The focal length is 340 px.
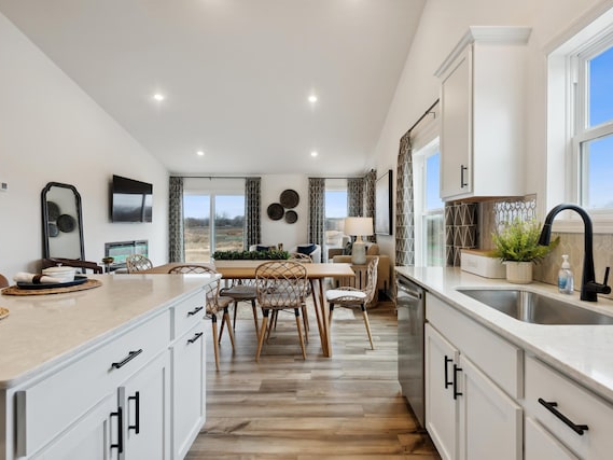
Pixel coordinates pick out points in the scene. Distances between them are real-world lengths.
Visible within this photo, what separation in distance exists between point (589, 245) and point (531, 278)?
22.3 inches

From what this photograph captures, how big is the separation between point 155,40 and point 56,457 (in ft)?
15.2

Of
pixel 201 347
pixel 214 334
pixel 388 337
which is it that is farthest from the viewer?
pixel 388 337

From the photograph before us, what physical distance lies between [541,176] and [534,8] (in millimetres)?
914

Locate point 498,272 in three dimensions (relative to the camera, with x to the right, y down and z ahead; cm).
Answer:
(110, 24, 191)

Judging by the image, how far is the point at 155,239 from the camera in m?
7.63

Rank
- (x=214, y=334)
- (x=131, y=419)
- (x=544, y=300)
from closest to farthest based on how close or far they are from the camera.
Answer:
(x=131, y=419) → (x=544, y=300) → (x=214, y=334)

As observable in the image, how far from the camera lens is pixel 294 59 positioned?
454cm

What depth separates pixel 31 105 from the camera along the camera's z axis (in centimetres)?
423

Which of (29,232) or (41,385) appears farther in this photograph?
(29,232)

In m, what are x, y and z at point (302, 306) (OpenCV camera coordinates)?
(-0.04, 0.72, 3.23)

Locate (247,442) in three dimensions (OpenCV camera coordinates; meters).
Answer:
(-0.33, 1.20, 1.94)

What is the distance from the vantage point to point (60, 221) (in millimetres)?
4762

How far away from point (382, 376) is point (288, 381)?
754 millimetres

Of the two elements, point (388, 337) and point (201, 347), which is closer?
point (201, 347)

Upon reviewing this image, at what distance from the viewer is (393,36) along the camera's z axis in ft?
13.4

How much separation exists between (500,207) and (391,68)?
3153 mm

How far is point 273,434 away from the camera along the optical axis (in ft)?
6.55

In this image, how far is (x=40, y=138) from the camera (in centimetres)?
437

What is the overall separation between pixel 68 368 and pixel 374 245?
17.9ft

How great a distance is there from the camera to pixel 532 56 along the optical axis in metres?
1.82

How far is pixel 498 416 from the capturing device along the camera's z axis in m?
1.06
